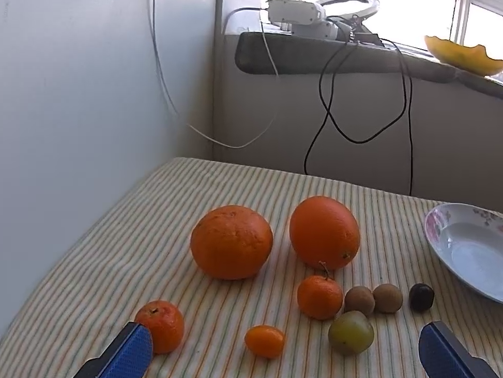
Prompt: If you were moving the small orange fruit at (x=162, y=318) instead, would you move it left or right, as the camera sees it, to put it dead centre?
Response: right

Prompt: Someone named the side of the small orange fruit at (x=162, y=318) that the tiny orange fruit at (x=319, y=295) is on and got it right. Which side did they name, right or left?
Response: right

